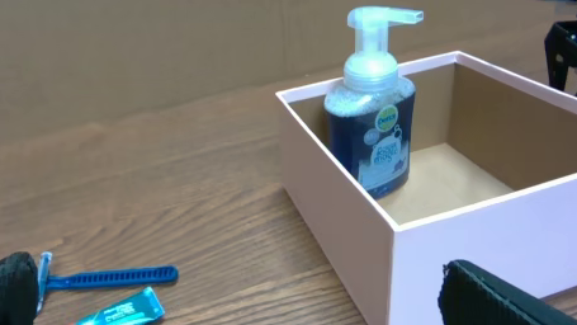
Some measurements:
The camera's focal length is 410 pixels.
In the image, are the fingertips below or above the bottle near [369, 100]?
below

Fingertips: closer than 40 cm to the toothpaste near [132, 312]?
yes

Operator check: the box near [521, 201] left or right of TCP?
right

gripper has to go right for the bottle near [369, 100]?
yes

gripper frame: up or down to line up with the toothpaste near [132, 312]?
down

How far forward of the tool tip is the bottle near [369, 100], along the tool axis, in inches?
8.8 in

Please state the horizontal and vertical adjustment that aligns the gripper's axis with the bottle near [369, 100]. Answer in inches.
right 3.8 in and down 1.9 in

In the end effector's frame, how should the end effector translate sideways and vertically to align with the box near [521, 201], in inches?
right 5.7 in and down 2.1 in

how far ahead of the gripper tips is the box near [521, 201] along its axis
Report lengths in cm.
10.2 cm

